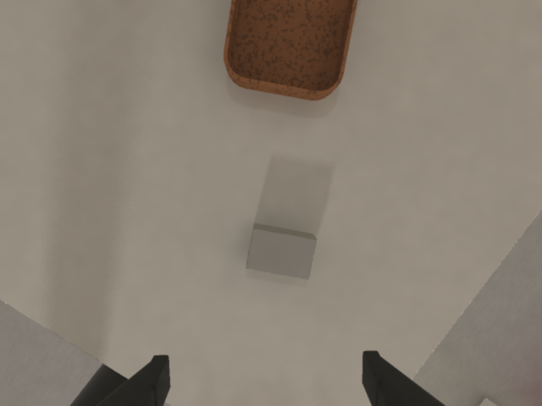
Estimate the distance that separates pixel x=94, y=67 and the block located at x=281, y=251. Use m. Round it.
0.24 m
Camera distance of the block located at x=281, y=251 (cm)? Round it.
35 cm
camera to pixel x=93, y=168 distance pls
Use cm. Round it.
37 cm
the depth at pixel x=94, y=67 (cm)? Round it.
36 cm
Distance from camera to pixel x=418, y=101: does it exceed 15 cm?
yep
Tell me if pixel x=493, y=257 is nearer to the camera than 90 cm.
yep
